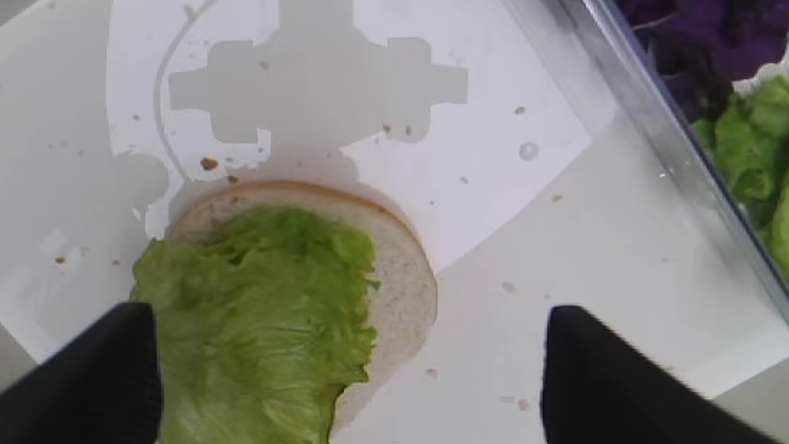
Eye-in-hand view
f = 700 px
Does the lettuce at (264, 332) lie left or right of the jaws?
left
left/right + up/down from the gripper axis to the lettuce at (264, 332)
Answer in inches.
left 0.9; down 1.5
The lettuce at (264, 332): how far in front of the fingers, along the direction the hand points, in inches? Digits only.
2.5
